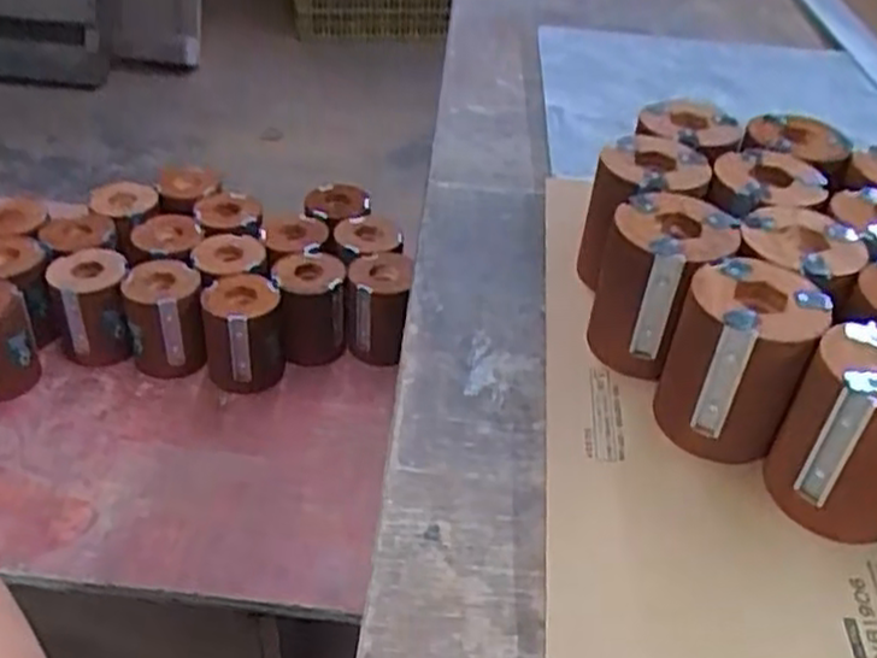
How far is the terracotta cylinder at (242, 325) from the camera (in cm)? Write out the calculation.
Edge pixels: (242, 273), (242, 393)
Real span: about 12.4 cm
Span in the image = 393 - 273 = 120 px
Focal length: about 860 px
Depth = focal length * real span / span in the image = 860 * 12.4 / 120 = 88.9 cm
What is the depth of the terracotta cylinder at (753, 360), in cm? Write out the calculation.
Edge pixels: (781, 267), (689, 453)
Real span: about 12.7 cm
Span in the image = sqrt((781 - 689)^2 + (453 - 267)^2) = 208 px
Depth = focal length * real span / span in the image = 860 * 12.7 / 208 = 52.5 cm
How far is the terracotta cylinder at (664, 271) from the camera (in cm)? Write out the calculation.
Edge pixels: (703, 201), (601, 363)
Real span: about 12.9 cm
Span in the image = sqrt((703 - 601)^2 + (363 - 201)^2) = 191 px
Depth = focal length * real span / span in the image = 860 * 12.9 / 191 = 58.1 cm
